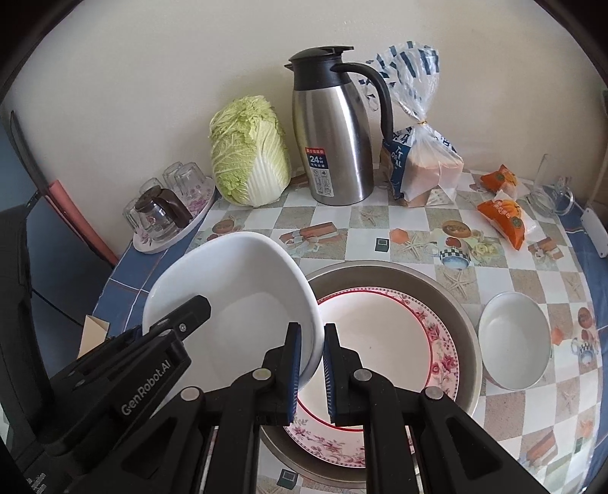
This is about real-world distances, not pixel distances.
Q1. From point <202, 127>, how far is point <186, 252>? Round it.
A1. 32 cm

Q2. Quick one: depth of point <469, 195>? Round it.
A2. 36 cm

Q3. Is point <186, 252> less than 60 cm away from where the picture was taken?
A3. yes

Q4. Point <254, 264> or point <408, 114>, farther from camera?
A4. point <408, 114>

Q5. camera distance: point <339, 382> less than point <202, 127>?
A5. yes

